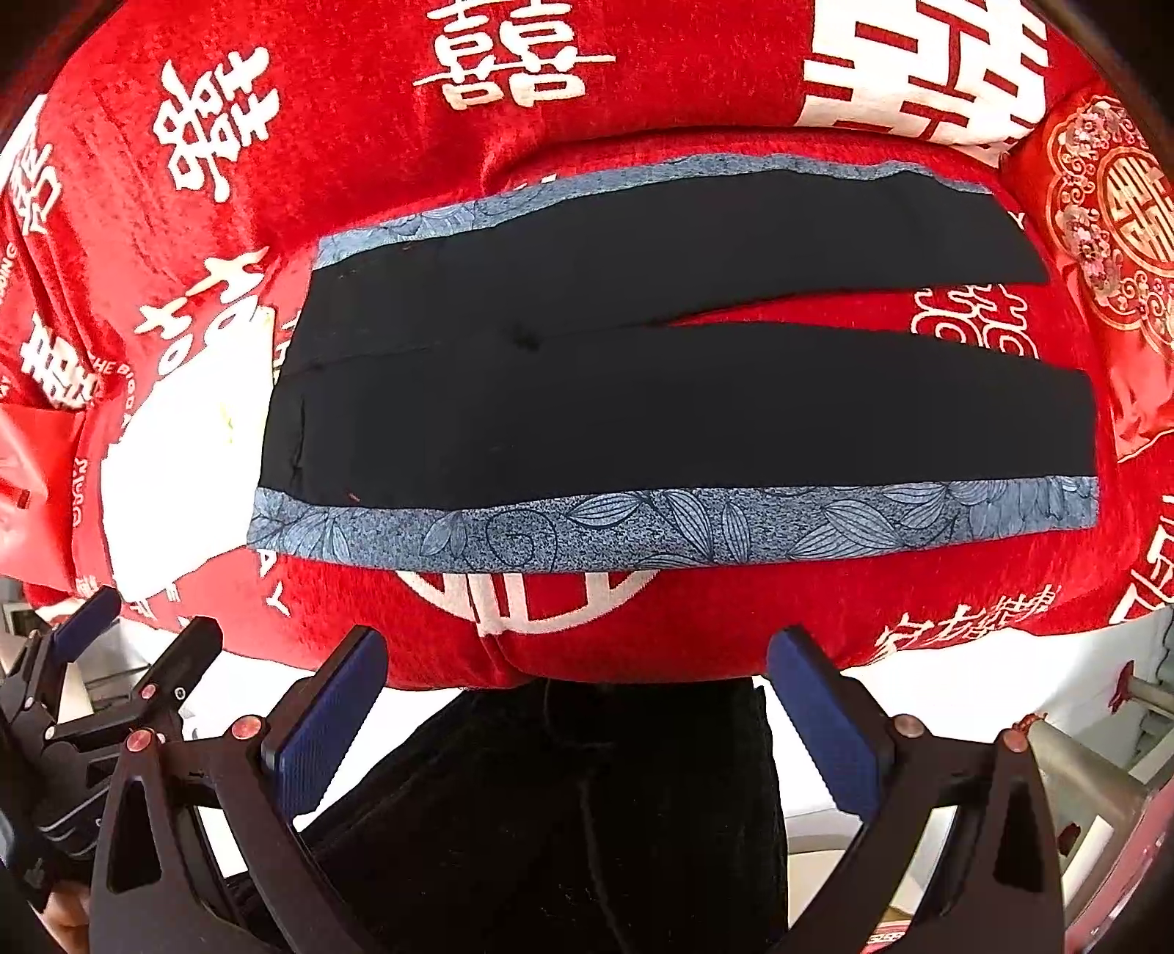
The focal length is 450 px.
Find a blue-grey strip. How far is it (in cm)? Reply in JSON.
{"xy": [633, 528], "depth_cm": 28.6}
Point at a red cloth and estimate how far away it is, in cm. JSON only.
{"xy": [356, 144], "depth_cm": 29.9}
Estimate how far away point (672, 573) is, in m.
0.29
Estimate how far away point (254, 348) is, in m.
0.40
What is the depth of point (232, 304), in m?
0.43
